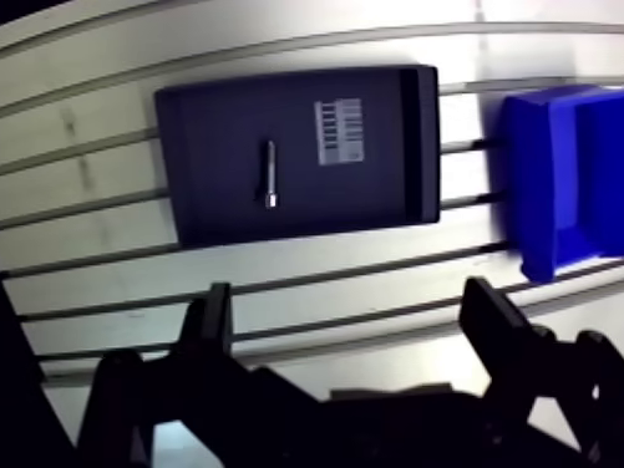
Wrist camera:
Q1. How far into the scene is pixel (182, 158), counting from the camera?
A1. Approximately 354 millimeters.

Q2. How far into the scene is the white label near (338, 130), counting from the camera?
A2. Approximately 367 millimeters.

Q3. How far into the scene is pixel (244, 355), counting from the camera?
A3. Approximately 448 millimeters.

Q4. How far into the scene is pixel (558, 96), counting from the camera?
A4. Approximately 328 millimeters.

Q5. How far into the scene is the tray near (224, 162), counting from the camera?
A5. Approximately 368 millimeters.

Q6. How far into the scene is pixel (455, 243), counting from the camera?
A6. Approximately 422 millimeters.

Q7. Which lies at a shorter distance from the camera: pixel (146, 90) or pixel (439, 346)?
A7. Pixel (146, 90).

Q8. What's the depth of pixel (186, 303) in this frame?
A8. Approximately 418 millimeters.

